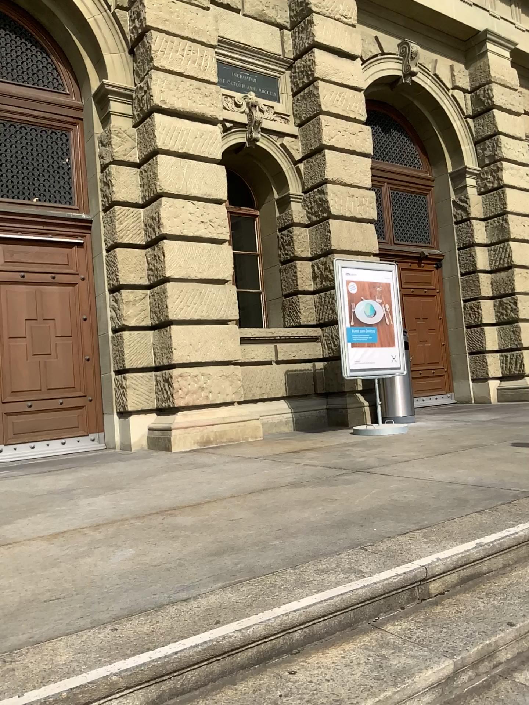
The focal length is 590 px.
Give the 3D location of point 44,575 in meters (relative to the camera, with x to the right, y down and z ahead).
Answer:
(-0.86, 0.90, 2.30)

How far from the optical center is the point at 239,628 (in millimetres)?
1688

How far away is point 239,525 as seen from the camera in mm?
2826

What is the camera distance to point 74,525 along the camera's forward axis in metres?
3.15

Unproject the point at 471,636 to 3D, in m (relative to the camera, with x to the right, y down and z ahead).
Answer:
(0.65, 0.92, 1.85)

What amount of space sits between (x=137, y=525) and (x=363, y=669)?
1603 mm

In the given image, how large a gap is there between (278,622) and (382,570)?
1.66 feet

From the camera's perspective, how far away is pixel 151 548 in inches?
100

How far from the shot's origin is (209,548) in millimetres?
2488

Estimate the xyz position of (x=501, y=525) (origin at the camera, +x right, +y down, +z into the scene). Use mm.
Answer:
(989, 752, 2439)

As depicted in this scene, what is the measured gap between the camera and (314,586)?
1962mm

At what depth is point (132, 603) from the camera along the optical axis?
1934 millimetres

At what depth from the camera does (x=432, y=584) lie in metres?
2.19

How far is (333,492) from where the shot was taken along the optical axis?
3432 millimetres

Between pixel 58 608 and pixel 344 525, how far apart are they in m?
1.30
